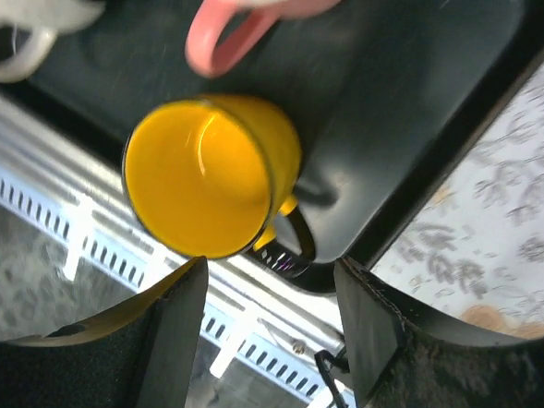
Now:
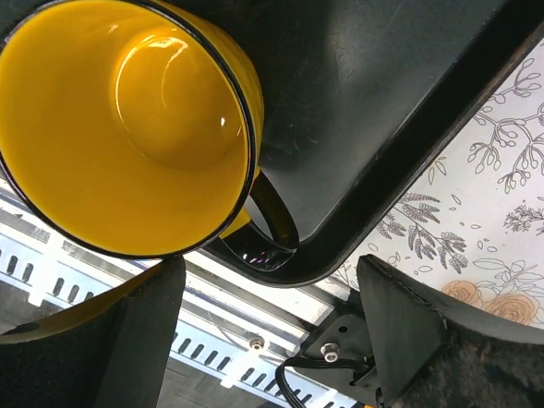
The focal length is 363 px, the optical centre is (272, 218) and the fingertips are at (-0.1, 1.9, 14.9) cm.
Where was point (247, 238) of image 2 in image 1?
[275, 249]
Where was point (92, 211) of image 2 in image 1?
[178, 228]
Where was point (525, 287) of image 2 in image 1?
out of view
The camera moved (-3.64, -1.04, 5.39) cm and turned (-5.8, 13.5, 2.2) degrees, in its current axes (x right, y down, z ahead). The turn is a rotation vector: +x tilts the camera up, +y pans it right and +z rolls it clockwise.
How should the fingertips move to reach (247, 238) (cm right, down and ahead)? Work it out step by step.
Same point in image 1: (275, 249)
Lens distortion: small
With the camera's turn undone = (275, 249) rotated by (5.8, -13.5, -2.2) degrees = (189, 214)
Parallax in x = 189 - 247 = -58 px
Pixels from centre = 189 - 272 = -83 px
Depth = (focal length * move right - pixels from centre * move ahead) / parallax = (363 * (-3.64) - (-83) * 5.39) / (-58) = (-1321.32 - (-447.37)) / (-58) = -873.95 / (-58) = 15.1 cm
Right of the camera = (x - centre x) * depth / focal length = (247 - 272) * 15.1 / 363 = -1.0 cm
Down from the camera = (y - centre y) * depth / focal length = (238 - 218) * 15.1 / 363 = 0.8 cm
From the fingertips = (right, down, depth) - fingertips = (-1.0, 0.8, 15.1) - (-0.1, 1.9, 14.9) = (-0.9, -1.1, 0.2) cm
Between the fingers? maybe
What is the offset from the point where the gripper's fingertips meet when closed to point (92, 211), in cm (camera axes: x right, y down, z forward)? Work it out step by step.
Same point in image 1: (178, 228)
Lens distortion: small, but the point shifts too little to triangulate reliably
Estimated depth ~ 15.2 cm
Right of the camera = (x - centre x) * depth / focal length = (92 - 272) * 15.2 / 363 = -7.5 cm
Down from the camera = (y - centre y) * depth / focal length = (211 - 218) * 15.2 / 363 = -0.3 cm
From the fingertips = (right, down, depth) - fingertips = (-7.5, -0.3, 15.2) - (-0.1, 1.9, 14.9) = (-7.4, -2.2, 0.3) cm
Between the fingers? no
